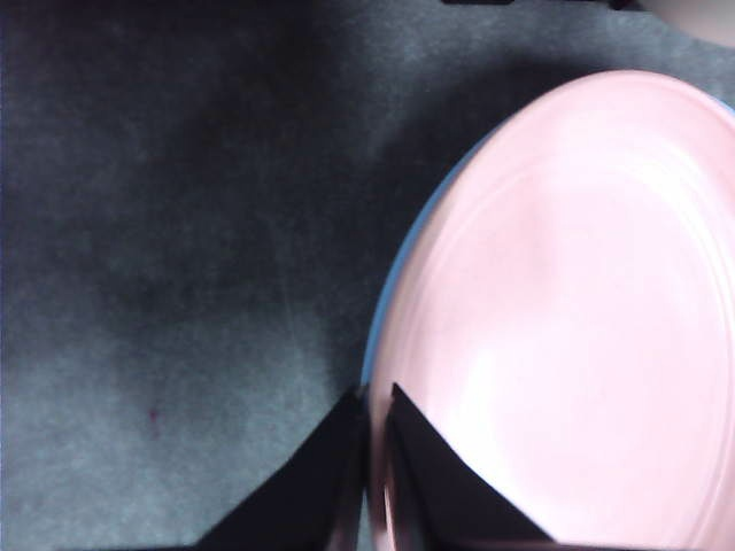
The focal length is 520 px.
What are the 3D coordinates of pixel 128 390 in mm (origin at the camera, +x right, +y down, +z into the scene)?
(-65, 30, 137)

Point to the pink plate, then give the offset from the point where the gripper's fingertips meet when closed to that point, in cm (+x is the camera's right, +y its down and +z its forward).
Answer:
(574, 323), offset (6.3, -1.5, 4.6)

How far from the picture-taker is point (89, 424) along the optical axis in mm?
134

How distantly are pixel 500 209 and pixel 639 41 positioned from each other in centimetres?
10.7

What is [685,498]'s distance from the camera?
0.195m

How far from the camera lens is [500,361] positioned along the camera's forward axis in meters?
0.155

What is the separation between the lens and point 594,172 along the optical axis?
166 millimetres

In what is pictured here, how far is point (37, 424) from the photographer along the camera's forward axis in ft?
0.425

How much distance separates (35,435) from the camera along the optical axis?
0.129 metres

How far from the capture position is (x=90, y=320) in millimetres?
133

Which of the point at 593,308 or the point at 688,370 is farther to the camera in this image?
the point at 688,370

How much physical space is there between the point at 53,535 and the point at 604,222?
0.599ft

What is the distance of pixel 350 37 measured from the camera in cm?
15.6

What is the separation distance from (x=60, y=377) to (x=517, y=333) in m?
0.125

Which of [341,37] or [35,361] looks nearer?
[35,361]

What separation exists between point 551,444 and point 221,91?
145 mm

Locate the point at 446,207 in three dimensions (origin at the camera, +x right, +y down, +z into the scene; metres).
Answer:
(0.019, -0.019, 0.139)
